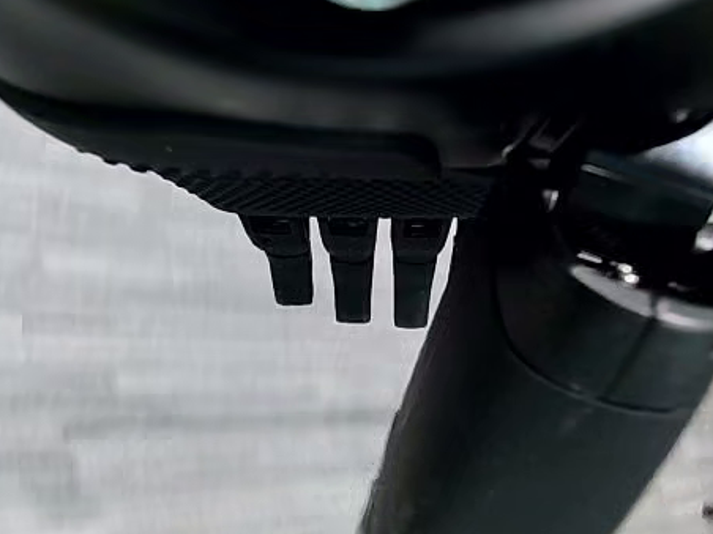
Input: From the camera, how far is the point at x=308, y=290 (mm)?
Output: 182
Input: which is deeper the point at x=201, y=397 or the point at x=156, y=145
Output: point at x=201, y=397
Input: the camera and the point at x=385, y=199 more than 60 mm apart?
Output: yes
Input: Is the point at x=160, y=470 further back in the scene than the point at x=67, y=8?
Output: yes
Input: how far away is the point at x=201, y=397 from the point at x=156, y=145
In mm, please.
Output: 583
Input: depth from camera for the point at x=261, y=419
In mm, please.
Output: 607
